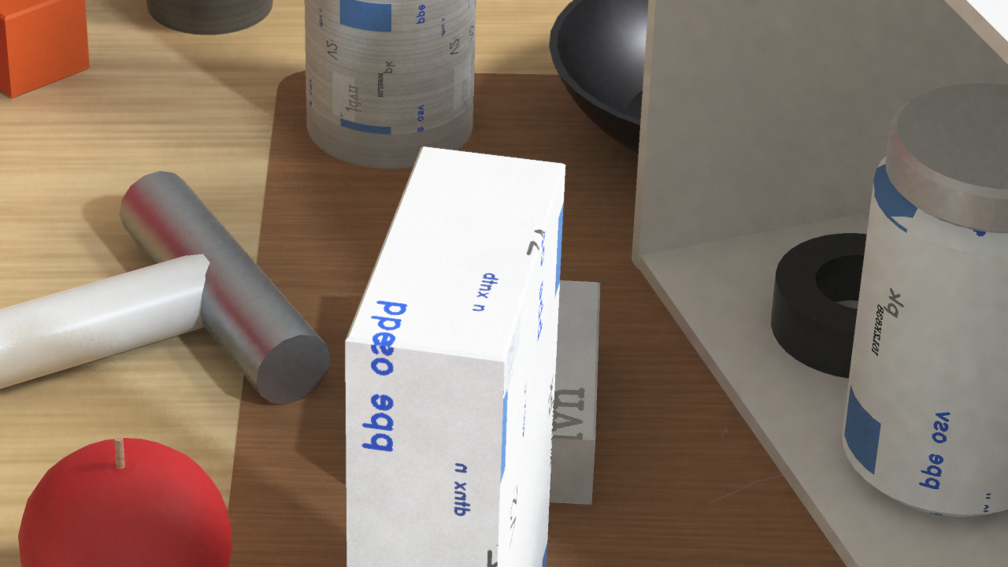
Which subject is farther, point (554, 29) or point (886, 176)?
point (554, 29)

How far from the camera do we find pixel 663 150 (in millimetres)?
946

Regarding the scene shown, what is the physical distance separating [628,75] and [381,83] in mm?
113

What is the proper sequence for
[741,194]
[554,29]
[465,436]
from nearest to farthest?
1. [465,436]
2. [741,194]
3. [554,29]

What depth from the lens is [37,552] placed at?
2.560 ft

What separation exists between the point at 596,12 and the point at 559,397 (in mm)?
243

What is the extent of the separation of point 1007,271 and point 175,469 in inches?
9.69

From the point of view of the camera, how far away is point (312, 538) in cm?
84.9

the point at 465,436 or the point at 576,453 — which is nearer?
the point at 465,436

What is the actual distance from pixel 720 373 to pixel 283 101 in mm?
234

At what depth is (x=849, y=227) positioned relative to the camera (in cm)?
98.7

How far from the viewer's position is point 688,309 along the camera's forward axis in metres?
0.943

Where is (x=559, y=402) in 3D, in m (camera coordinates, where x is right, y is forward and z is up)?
(0.017, 0.863, -0.037)

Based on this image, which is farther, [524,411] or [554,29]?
[554,29]

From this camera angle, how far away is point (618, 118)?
988mm

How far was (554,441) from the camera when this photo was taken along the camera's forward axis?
2.790 ft

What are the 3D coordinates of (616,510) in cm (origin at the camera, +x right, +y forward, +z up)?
(3.5, 86.3, -7.1)

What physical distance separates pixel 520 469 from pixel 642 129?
271mm

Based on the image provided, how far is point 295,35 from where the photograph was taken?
110.0cm

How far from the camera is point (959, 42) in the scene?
965 mm

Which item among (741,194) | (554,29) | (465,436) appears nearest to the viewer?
(465,436)

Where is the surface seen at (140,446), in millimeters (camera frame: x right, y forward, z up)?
(-105, 795, -47)

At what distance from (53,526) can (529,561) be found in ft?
0.457
